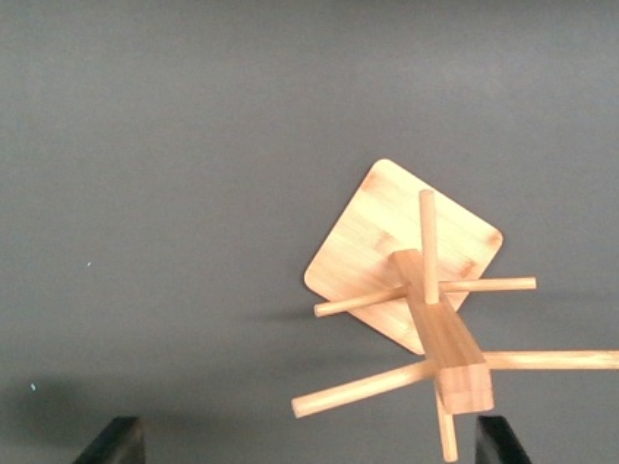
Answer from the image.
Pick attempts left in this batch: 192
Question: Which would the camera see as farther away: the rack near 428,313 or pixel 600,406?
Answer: Pixel 600,406

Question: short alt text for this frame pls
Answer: Wooden peg stand on a grey surface

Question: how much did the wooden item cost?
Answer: Can't tell the price from the photo.

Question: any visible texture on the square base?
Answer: Yes, it has a light wood grain with some darker streaks.

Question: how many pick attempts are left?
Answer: There are 192 pick attempts left in this batch.

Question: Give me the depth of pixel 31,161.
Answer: Approximately 24.7 inches

